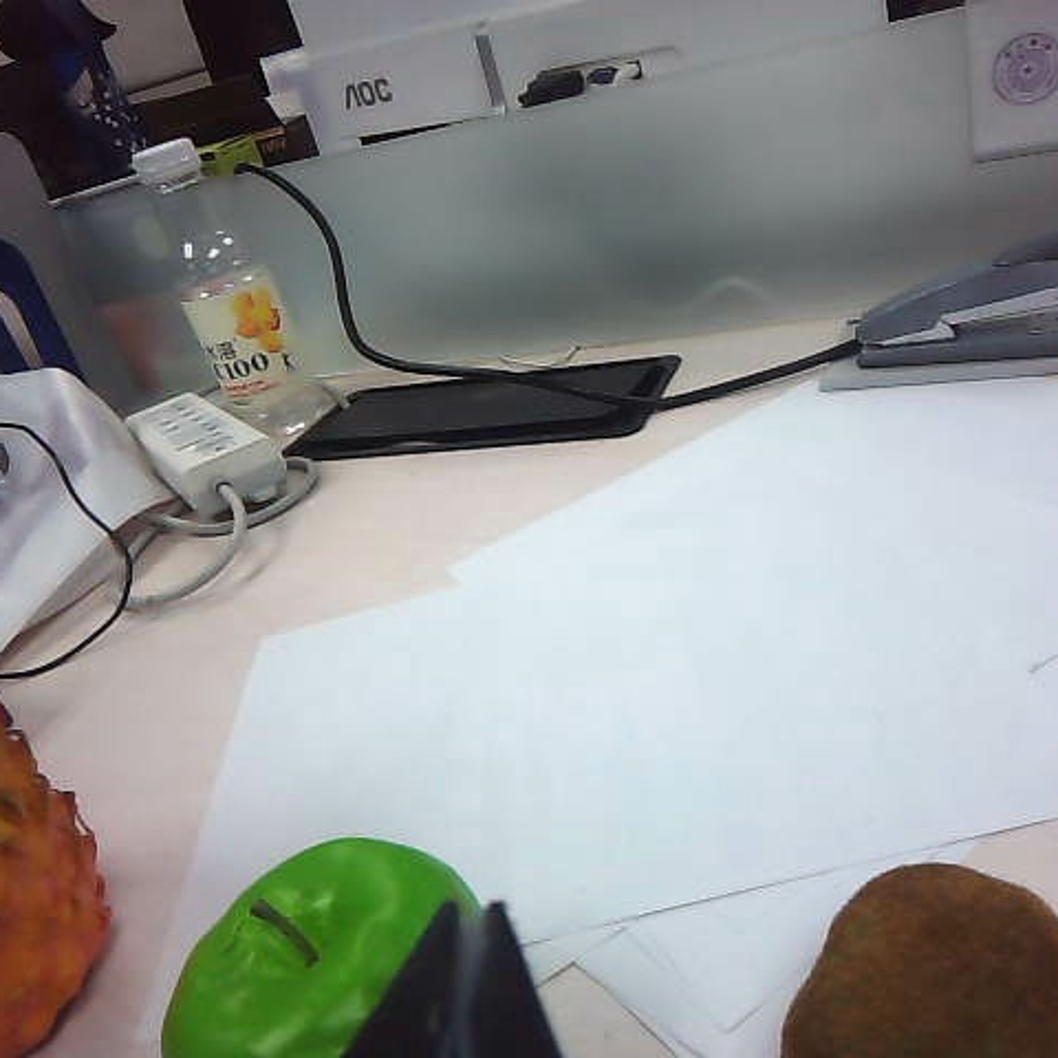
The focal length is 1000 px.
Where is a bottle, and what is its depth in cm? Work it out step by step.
Position in the image: (230, 296)
Edge pixels: (184, 309), (268, 269)
Apparent span = sqrt((268 - 184)**2 + (309 - 269)**2) = 93 px
True span ~ 6.3 cm
Distance from the camera = focal length * true span / apparent span = 1000 * 6.3 / 93 = 67.7 cm
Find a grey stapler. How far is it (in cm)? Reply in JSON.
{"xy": [1015, 307], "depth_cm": 52.1}
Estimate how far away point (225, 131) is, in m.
1.019
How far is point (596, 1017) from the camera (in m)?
0.270
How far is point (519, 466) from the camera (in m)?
0.583
